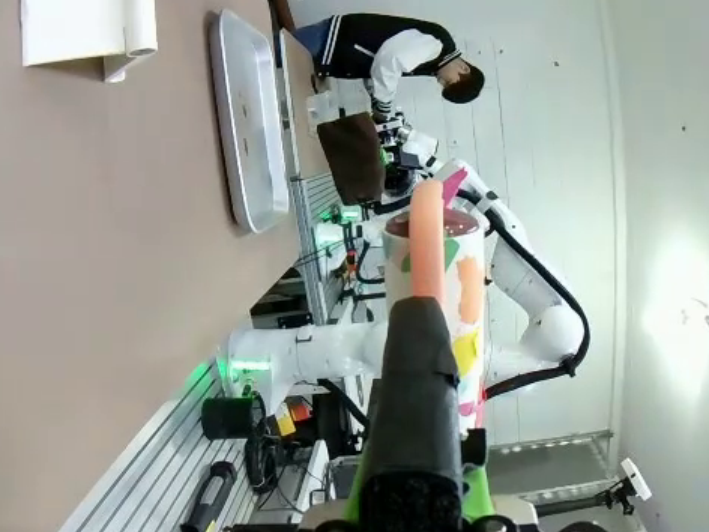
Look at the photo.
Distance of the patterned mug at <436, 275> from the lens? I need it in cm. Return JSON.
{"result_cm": 17.6}

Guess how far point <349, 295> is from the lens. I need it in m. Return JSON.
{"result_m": 2.937}

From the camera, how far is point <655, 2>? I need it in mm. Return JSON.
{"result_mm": 2650}

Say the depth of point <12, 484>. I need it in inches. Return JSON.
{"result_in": 11.6}

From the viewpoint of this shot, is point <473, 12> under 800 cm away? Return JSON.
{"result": true}

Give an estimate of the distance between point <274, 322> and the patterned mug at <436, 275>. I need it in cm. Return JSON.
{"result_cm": 227.6}

